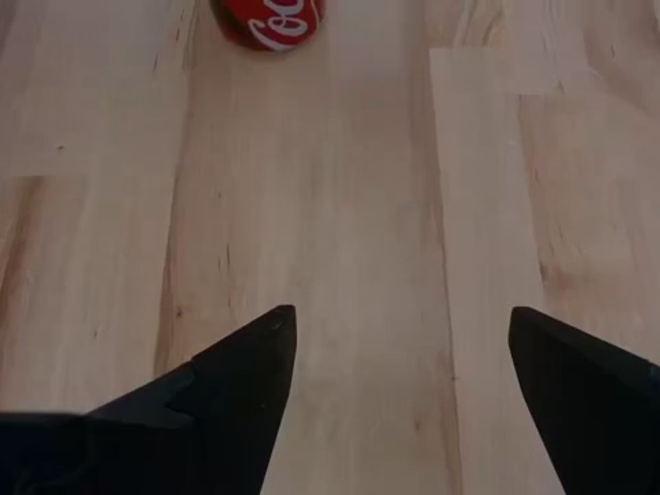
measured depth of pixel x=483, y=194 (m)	0.22
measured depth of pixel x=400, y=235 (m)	0.22
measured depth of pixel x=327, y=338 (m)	0.21
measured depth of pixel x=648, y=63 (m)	0.24
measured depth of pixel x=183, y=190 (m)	0.24
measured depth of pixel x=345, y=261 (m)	0.22
